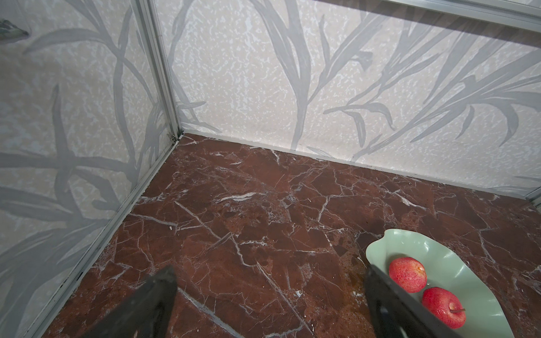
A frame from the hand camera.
The spot at <280, 200> appears at a camera distance of 0.48 m.
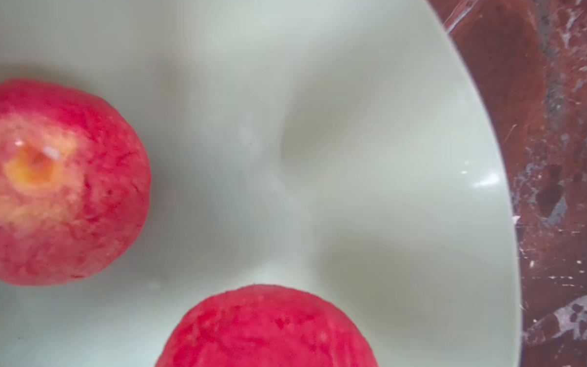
The spot at <327, 2> appears at a camera distance of 0.10 m.
